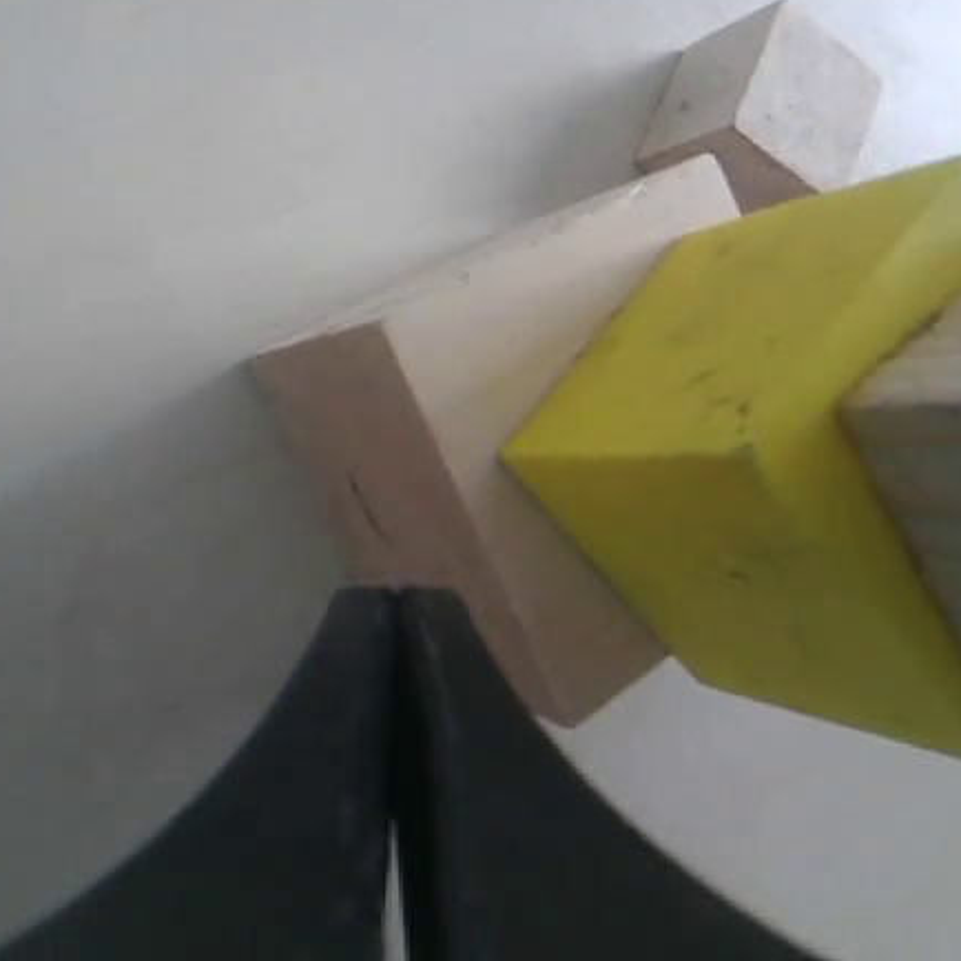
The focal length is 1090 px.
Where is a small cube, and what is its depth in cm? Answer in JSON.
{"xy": [762, 96], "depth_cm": 26.9}
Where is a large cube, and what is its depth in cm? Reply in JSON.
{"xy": [443, 430], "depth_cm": 18.3}
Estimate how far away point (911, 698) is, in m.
0.141
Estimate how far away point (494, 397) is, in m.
0.186
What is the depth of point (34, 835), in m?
0.227
